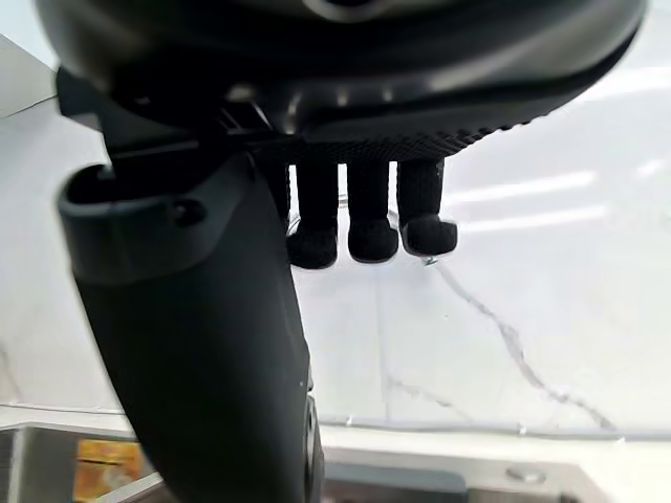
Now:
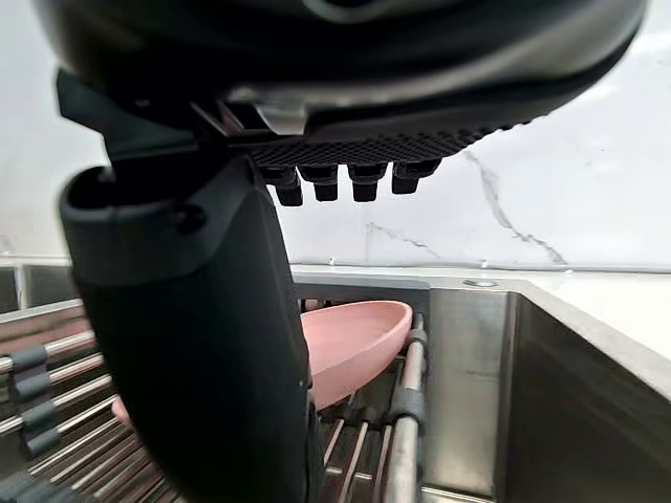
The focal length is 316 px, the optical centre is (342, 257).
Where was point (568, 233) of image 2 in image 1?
[609, 392]
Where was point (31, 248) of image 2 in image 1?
[36, 399]
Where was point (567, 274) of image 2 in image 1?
[621, 444]
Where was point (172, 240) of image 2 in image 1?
on the gripper
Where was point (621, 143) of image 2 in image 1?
[638, 295]
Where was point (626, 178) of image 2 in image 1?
[654, 331]
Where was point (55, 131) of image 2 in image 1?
hidden
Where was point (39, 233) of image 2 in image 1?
[48, 382]
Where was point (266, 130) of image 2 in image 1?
on the gripper
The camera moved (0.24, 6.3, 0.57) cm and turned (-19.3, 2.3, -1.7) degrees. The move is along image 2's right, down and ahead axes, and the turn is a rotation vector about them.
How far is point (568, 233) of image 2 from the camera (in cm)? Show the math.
Match in image 1: (609, 392)
Lens distortion: small
With the camera's turn undone = (609, 392) rotated by (19.3, -2.3, 1.7) degrees = (566, 283)
Disparity in y = 283 − 233 = 50 px
Pixels from centre = 283 − 257 = 26 px
Depth = (focal length × move down − pixels from centre × move ahead) / disparity = (316 × 6.3 − 26 × 0.57) / 50 = (1990.8 − 14.82) / 50 = 1975.98 / 50 = 39.5 cm
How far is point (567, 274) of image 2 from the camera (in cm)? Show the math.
Match in image 1: (621, 444)
Lens distortion: small
With the camera's turn undone = (621, 444) rotated by (19.3, -2.3, 1.7) degrees = (564, 323)
Disparity in y = 323 − 274 = 49 px
Pixels from centre = 323 − 257 = 66 px
Depth = (focal length × move down − pixels from centre × move ahead) / disparity = (316 × 6.3 − 66 × 0.57) / 49 = (1990.8 − 37.62) / 49 = 1953.18 / 49 = 39.9 cm
